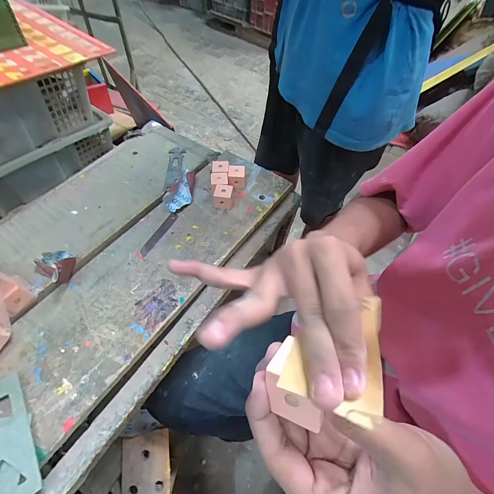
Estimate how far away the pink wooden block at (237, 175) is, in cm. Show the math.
Edges: (236, 165), (236, 188)
Actual size ≈ 4.4 cm
Apparent size = 188 - 165 = 23 px
Focal length ≈ 270 px
Distance = focal length * actual size / apparent size = 270 * 4.4 / 23 = 51.7 cm
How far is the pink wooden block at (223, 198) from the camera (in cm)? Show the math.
Edges: (223, 184), (223, 209)
Actual size ≈ 4.6 cm
Apparent size = 209 - 184 = 25 px
Distance = focal length * actual size / apparent size = 270 * 4.6 / 25 = 49.7 cm
